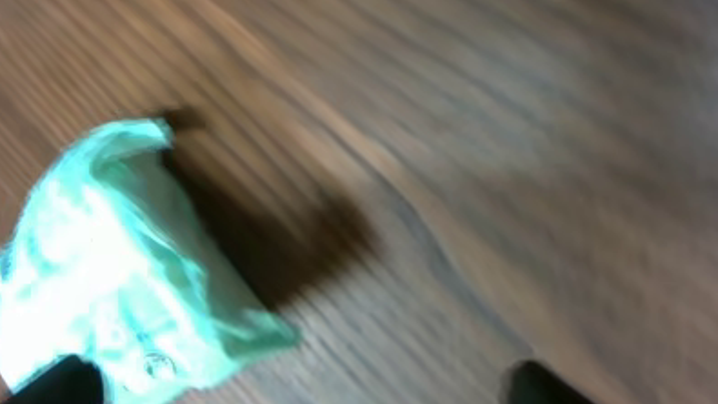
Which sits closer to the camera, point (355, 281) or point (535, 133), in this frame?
point (535, 133)
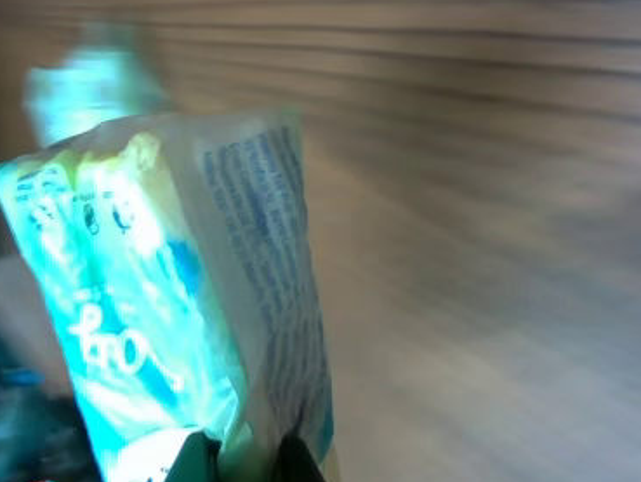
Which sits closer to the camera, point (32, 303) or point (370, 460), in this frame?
point (370, 460)
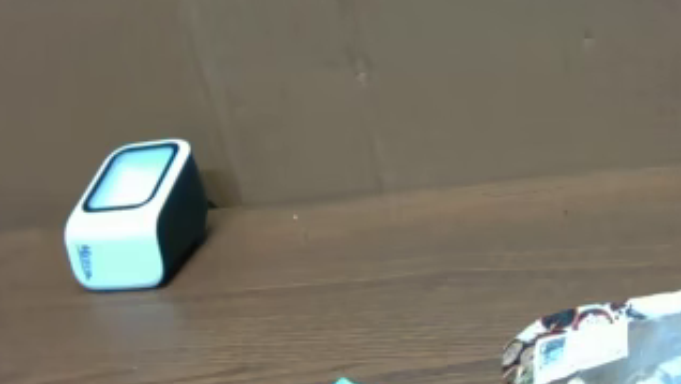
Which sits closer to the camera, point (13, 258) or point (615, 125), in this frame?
point (615, 125)
